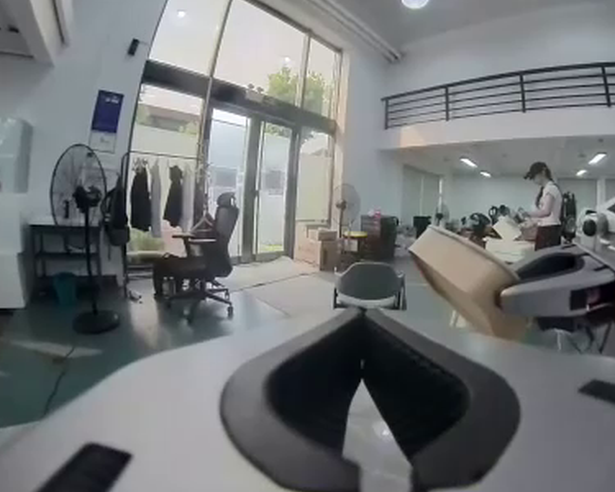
[INFO] container pixel: (461,273)
